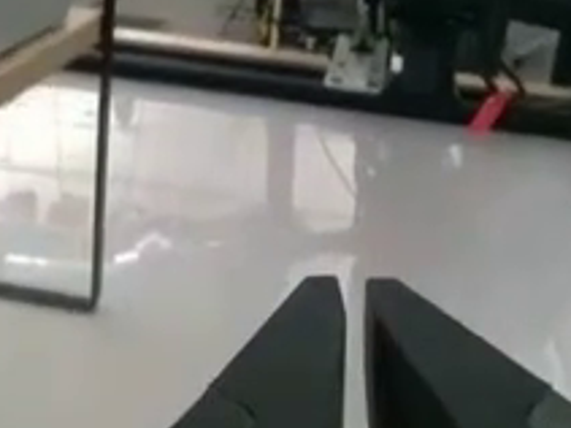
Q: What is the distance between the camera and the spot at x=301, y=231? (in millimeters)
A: approx. 509 mm
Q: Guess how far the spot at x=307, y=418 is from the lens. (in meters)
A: approx. 0.070 m
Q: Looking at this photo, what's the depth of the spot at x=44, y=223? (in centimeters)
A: approx. 45.9 cm
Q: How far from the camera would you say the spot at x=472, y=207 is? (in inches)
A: approx. 22.4 in
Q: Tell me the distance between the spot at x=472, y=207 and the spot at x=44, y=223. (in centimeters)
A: approx. 27.0 cm
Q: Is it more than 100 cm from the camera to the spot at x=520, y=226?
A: no
